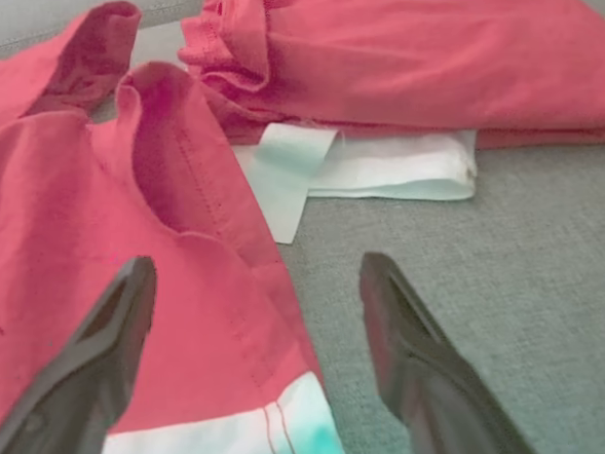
Q1. Figure out the depth difference between the surface at (x=29, y=37) and the closer surface at (x=477, y=294)
A1. approx. 36.4 cm

Q2. Looking at this photo, is the surface at (x=82, y=451) farther from the camera than the surface at (x=30, y=109)? (yes/no)
A2. no

Q3. For the surface at (x=223, y=85) and the surface at (x=74, y=303), which is farther from the camera?
A3. the surface at (x=223, y=85)

Q4. camera to the surface at (x=341, y=380) distance pls
A4. approx. 15.1 cm

Q5. Give an estimate of the distance between the surface at (x=341, y=380) and the surface at (x=30, y=109).
A5. approx. 18.4 cm

Q6. Find the distance between the surface at (x=477, y=294) and the surface at (x=74, y=303).
A6. approx. 13.5 cm

